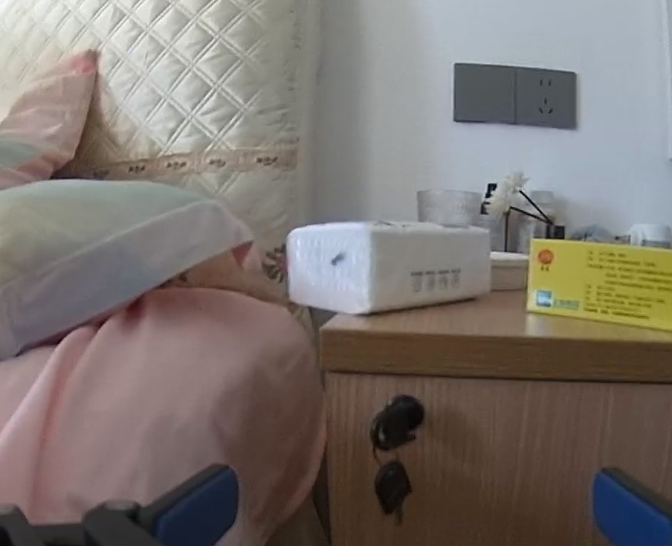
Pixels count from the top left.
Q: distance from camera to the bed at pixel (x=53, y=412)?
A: The camera is 9.4 in from the bed at pixel (x=53, y=412).
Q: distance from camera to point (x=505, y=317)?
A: The camera is 13.7 in from point (x=505, y=317).
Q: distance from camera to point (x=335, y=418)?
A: The camera is 12.6 in from point (x=335, y=418).
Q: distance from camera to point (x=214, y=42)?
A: The camera is 24.8 in from point (x=214, y=42).
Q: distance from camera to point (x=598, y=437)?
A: The camera is 11.4 in from point (x=598, y=437).
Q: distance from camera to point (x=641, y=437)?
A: The camera is 11.1 in from point (x=641, y=437).
